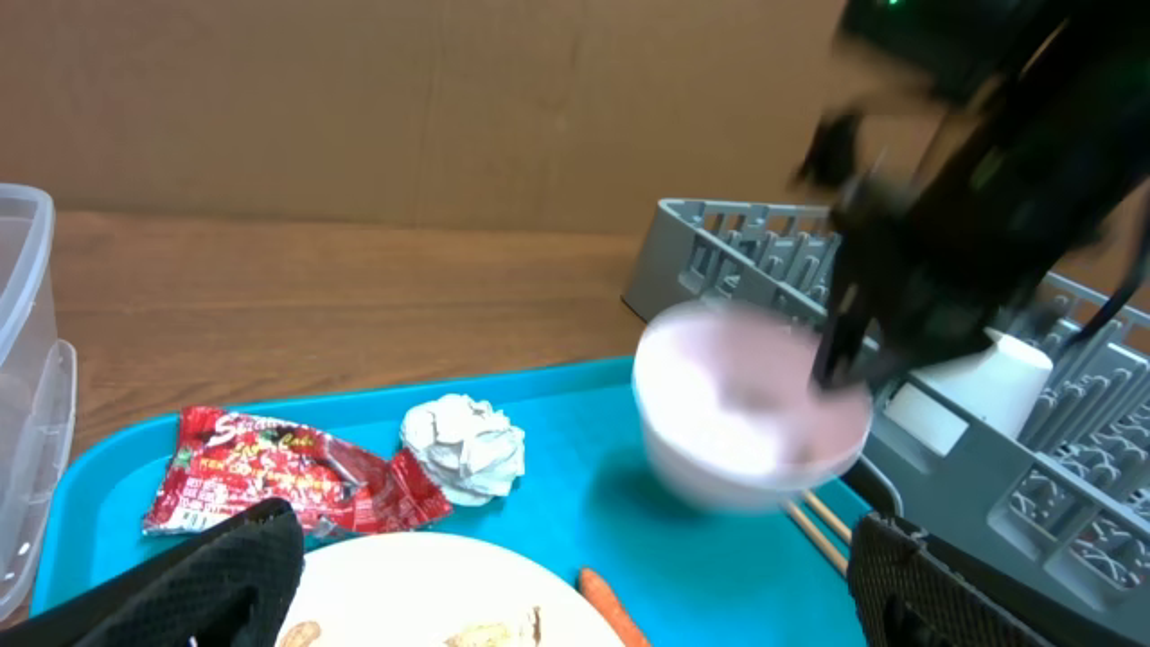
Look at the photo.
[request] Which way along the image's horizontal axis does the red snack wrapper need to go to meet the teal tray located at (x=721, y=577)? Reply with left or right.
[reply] Right
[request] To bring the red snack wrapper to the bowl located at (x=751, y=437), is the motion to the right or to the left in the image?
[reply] Right
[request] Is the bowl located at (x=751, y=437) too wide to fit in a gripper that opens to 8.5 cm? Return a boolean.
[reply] True
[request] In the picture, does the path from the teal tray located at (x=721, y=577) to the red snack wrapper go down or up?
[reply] Up
